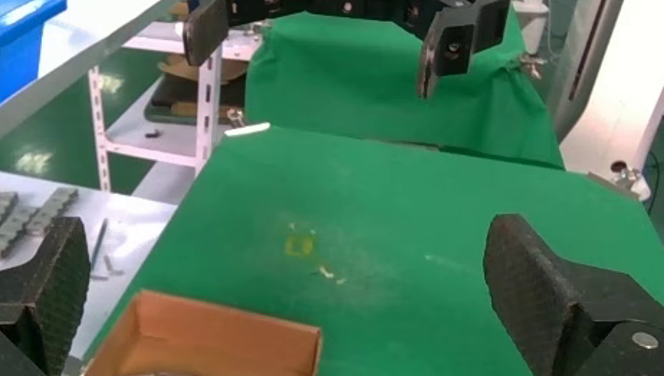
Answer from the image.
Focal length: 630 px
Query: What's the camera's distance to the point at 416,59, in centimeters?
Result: 140.0
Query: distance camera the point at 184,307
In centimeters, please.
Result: 57.2
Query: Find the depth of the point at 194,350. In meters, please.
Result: 0.586
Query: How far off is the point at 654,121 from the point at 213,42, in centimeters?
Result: 191.1
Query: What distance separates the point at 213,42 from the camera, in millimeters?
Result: 293
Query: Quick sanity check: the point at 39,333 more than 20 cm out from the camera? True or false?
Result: false
